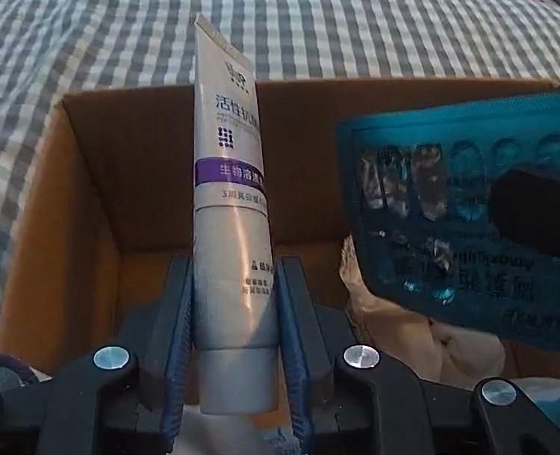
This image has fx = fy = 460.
Operator: Okay, the spot at (199, 97) versus the spot at (453, 22): which one's closer to the camera? Return JSON.
Robot: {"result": "spot at (199, 97)"}
Operator: What's the range from the camera to the spot at (116, 268)? In millimeters, please. Return JSON.
Robot: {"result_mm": 218}
Operator: How far off is the spot at (402, 226) from whoever took this picture? In millimeters, please. Return JSON.
Robot: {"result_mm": 149}
Operator: The spot at (259, 279) — depth? In millimeters, please. Return JSON.
Robot: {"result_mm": 108}
Operator: What's the depth of the spot at (309, 114) in this frame? In millimeters, please. Return JSON.
Robot: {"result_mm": 167}
Operator: Could you estimate how far the spot at (255, 3) is from the camera? In millimeters, please. Return JSON.
Robot: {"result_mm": 348}
Operator: how far is the spot at (259, 279) from the spot at (255, 3) in real life
In millimeters, please. Return JSON.
Robot: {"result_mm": 310}
Operator: how far the spot at (453, 22) from the spot at (116, 268)
In millimeters, please. Return JSON.
Robot: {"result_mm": 341}
